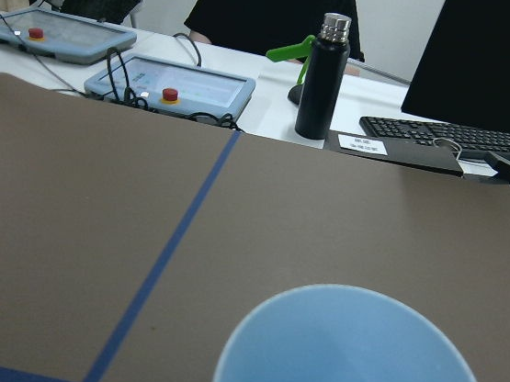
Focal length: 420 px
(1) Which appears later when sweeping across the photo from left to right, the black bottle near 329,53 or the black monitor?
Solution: the black monitor
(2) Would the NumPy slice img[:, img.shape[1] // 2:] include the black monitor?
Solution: yes
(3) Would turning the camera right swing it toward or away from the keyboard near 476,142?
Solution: toward
